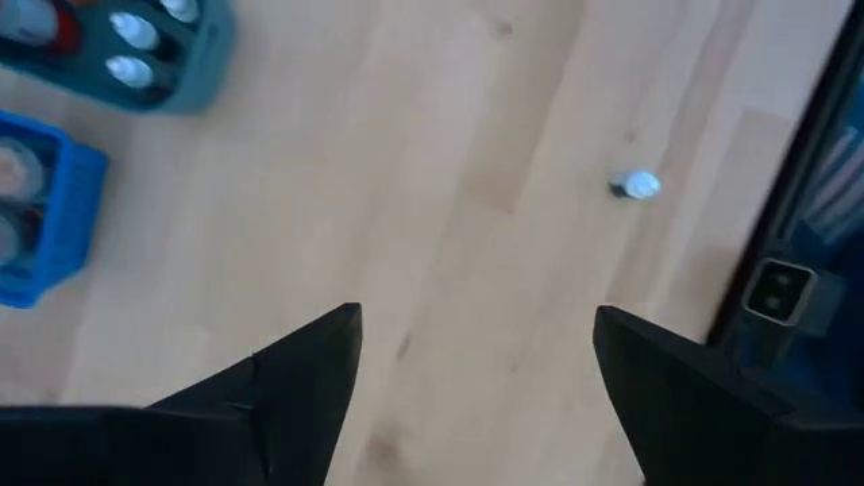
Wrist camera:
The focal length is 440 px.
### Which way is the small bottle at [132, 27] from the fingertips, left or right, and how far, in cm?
left 19.5 centimeters

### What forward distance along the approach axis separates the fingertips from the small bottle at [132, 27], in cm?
about 19.5 centimeters

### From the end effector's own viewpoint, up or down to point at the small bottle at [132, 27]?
up

